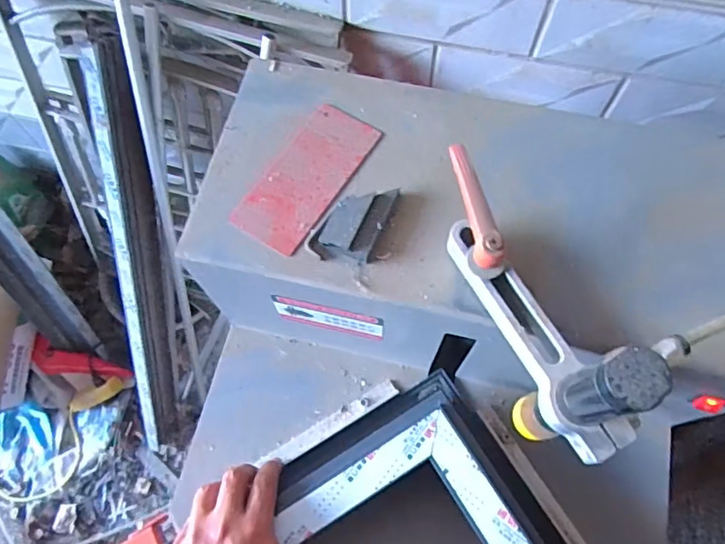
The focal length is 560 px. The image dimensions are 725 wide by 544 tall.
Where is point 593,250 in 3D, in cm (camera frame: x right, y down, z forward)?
(18.9, -1.8, 45.5)

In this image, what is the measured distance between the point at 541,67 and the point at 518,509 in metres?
0.598

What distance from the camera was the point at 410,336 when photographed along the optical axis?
0.627 m

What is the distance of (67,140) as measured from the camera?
1084 mm

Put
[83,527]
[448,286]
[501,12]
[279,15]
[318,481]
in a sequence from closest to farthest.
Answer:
1. [448,286]
2. [318,481]
3. [501,12]
4. [279,15]
5. [83,527]

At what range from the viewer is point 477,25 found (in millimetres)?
758

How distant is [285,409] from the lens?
2.053ft

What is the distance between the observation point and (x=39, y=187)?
155.3cm

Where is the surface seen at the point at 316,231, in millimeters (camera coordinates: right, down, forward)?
(-38, -34, 467)

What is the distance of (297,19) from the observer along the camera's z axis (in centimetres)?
80.7

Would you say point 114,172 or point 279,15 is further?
point 114,172

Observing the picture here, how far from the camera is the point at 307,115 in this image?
517mm

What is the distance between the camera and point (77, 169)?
114.2cm

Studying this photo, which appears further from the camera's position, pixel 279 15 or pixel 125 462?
pixel 125 462

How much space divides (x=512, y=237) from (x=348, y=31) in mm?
502

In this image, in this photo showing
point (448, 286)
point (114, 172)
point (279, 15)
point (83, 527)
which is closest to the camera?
point (448, 286)

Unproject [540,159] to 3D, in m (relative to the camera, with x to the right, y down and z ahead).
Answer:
(0.161, -0.101, 0.501)

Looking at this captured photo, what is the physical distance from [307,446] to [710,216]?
442mm

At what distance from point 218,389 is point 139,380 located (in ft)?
2.183

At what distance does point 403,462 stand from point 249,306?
0.236 metres

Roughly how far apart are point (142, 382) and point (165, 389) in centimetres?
5.7

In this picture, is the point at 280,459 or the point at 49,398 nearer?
the point at 280,459

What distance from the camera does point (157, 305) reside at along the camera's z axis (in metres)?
1.140
